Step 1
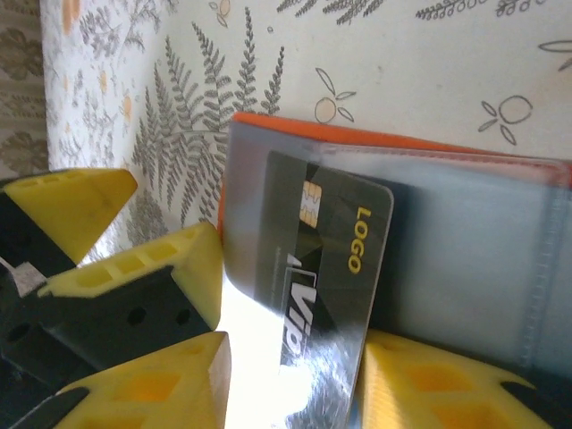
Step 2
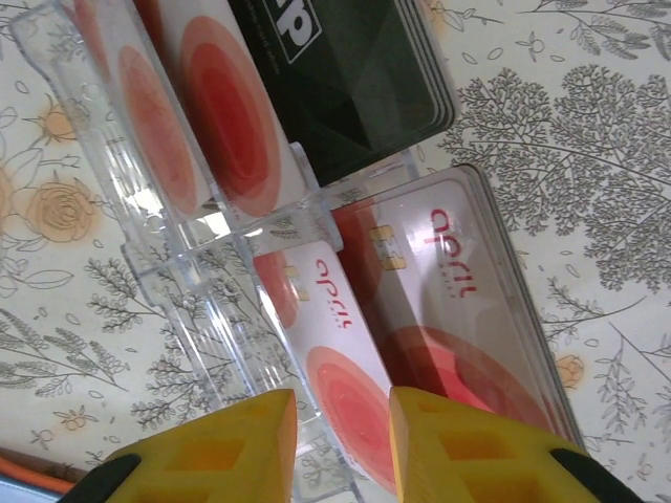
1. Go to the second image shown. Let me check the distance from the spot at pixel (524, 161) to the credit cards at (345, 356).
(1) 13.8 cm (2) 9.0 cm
1
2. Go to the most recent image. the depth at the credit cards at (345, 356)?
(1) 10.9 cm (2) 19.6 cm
1
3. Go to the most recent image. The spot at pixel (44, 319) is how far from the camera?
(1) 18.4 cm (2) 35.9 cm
1
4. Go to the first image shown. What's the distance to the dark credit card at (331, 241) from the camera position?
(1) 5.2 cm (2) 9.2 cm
2
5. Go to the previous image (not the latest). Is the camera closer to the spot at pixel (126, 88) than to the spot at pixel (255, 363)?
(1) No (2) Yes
1
